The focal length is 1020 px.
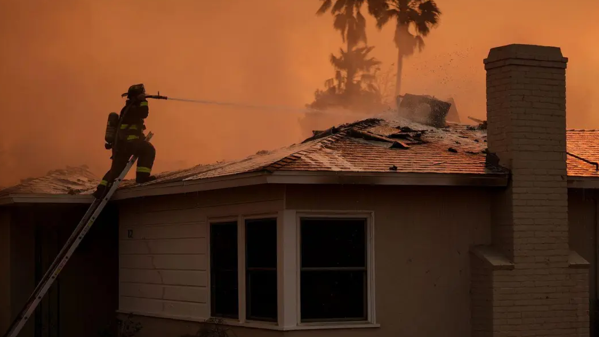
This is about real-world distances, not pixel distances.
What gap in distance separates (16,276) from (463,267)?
8.43 metres

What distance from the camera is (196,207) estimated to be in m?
14.9

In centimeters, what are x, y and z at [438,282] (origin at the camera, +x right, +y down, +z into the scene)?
(182, 149, 1335)

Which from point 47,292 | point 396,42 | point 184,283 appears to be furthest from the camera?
point 396,42

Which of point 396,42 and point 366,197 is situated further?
point 396,42

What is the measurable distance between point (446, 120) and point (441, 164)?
559 cm

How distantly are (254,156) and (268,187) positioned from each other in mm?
4475

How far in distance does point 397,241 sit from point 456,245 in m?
0.86

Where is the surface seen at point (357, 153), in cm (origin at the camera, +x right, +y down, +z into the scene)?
(77, -20, 1368)

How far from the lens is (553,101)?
1347 centimetres

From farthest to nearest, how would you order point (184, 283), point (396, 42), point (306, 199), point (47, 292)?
point (396, 42), point (47, 292), point (184, 283), point (306, 199)

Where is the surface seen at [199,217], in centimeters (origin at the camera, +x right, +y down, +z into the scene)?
(-145, 70, 1482)

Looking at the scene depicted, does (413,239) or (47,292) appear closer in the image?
(413,239)

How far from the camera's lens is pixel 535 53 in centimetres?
1354

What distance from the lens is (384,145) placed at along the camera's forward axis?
1430 centimetres

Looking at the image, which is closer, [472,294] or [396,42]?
[472,294]

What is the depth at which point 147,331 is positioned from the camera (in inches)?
649

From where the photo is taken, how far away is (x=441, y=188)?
44.0 feet

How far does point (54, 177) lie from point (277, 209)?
29.6ft

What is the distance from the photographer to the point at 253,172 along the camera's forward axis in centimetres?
1241

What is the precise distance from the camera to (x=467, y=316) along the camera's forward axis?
13444 millimetres

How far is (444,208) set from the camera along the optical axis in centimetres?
1345

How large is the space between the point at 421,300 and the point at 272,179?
2.72m
